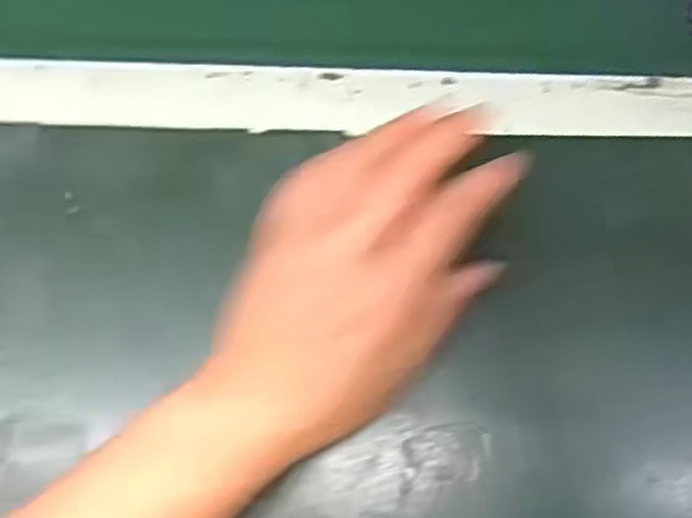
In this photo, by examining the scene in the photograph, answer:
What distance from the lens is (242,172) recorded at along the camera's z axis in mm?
404

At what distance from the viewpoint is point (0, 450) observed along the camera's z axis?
38.3cm

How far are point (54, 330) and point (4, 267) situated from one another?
4.1cm

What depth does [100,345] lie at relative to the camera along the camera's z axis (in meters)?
0.394

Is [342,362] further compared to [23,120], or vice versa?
[23,120]

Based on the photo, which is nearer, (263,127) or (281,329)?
(281,329)

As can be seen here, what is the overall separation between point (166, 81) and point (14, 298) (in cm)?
13.3

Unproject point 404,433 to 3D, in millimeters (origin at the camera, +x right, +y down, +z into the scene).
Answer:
(28, 81, 361)

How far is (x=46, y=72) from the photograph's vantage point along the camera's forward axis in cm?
43.0

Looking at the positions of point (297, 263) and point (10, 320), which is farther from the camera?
point (10, 320)

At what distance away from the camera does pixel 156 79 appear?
424 mm

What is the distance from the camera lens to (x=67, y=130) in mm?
417

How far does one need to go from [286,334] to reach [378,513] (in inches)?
4.02

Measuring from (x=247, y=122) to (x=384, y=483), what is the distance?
19.2 centimetres

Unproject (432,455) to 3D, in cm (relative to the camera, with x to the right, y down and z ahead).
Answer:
(4.0, 9.1, 35.9)

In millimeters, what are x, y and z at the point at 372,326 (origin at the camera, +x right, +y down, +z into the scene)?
(11, 27, 315)

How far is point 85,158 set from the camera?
413 millimetres

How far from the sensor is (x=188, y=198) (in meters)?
0.405

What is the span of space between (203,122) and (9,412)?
0.167m

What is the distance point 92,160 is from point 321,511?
210 mm

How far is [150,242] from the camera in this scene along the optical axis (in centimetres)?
40.4
